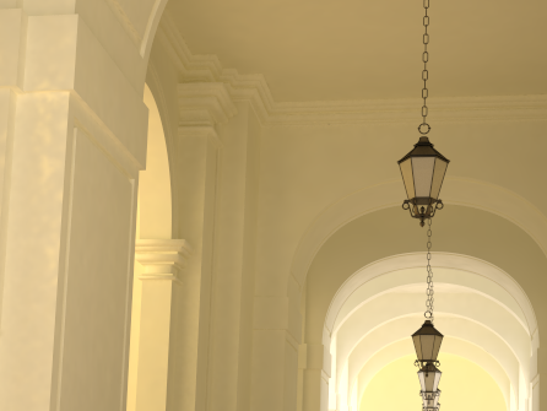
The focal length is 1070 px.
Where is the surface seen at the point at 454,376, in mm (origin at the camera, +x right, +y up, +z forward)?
(6691, -6319, 39633)

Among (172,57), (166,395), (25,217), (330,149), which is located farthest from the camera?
(330,149)

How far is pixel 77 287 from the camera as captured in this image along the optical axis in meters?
5.91

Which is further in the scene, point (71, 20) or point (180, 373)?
point (180, 373)

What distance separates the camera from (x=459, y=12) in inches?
468

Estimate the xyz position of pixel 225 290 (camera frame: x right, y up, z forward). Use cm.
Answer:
(-60, -105, 1321)

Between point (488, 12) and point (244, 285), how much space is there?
4288 millimetres

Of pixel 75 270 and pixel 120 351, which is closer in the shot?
pixel 75 270

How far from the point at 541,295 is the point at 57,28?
44.6ft

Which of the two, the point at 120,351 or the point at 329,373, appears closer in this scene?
the point at 120,351

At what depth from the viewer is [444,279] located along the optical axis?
77.5 ft

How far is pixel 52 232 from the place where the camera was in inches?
223

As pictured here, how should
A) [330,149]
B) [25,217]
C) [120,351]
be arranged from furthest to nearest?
[330,149] → [120,351] → [25,217]

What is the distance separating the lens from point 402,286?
2386 centimetres

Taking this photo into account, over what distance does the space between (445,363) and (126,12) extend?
1358 inches

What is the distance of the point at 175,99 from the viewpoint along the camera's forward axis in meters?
12.9

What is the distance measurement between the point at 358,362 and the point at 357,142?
17.5 m

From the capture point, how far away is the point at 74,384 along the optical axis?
5808 mm

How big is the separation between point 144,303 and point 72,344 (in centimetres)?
635

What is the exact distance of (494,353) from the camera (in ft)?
100

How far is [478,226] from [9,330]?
545 inches

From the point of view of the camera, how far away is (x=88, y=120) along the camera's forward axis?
6.18 meters

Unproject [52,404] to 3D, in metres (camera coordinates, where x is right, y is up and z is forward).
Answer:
(-1.15, -1.03, 5.46)
